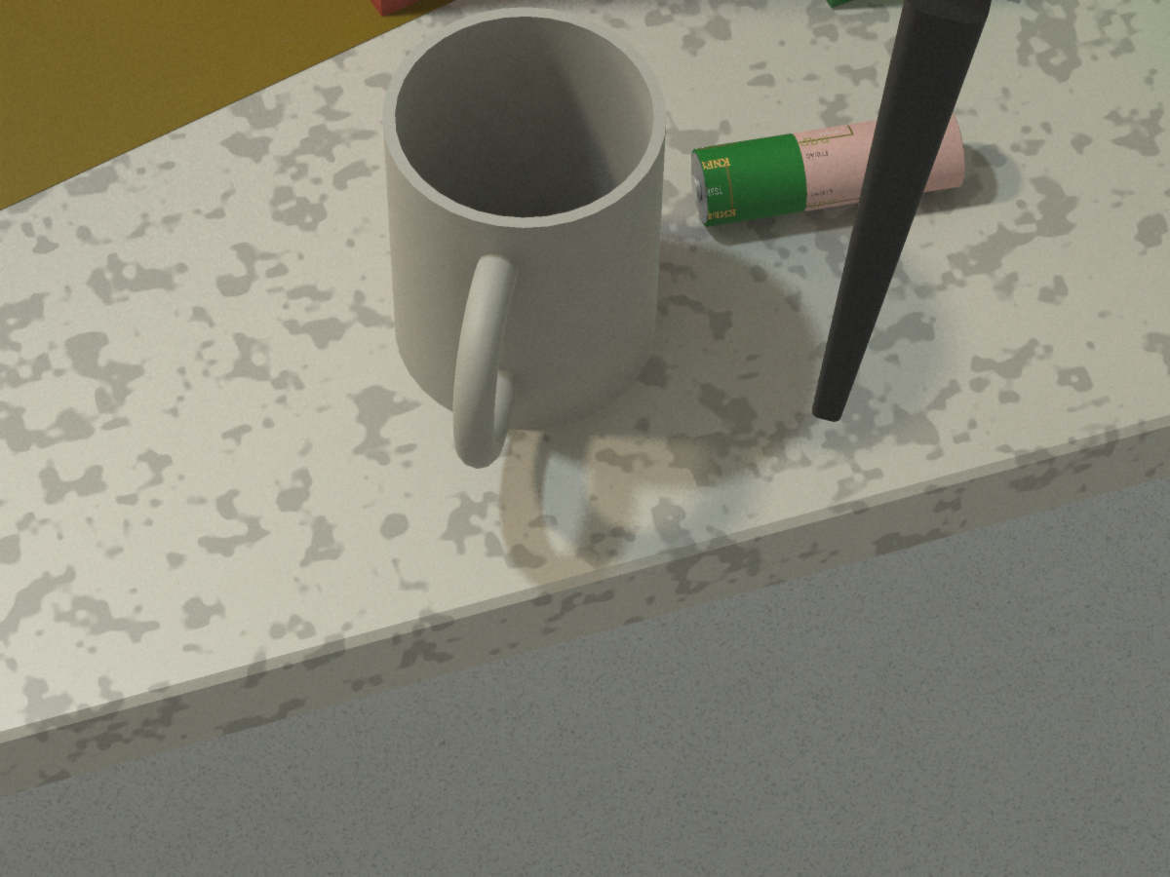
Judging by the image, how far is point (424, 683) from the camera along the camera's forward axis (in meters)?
1.832

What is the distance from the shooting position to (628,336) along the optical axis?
0.847m

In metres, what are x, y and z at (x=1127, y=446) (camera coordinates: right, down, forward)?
(0.140, 0.002, 0.868)

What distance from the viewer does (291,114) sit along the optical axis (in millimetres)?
917

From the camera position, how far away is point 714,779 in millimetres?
1802

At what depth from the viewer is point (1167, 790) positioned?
70.93 inches

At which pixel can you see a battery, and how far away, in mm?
[799,171], 884 mm

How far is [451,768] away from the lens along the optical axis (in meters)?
1.803

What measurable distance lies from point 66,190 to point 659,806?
0.946m

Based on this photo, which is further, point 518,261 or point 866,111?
point 866,111

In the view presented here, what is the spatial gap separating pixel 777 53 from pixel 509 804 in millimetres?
916

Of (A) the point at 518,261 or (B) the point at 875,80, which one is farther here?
(B) the point at 875,80

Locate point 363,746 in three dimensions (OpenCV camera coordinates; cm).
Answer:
(-11.9, 16.6, 181.0)

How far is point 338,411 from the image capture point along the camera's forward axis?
2.830ft

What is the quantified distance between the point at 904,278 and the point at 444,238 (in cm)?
14.6

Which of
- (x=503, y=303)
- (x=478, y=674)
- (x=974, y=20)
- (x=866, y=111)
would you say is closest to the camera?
(x=974, y=20)

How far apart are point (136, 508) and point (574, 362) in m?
0.116

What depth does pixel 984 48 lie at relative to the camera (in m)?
0.933
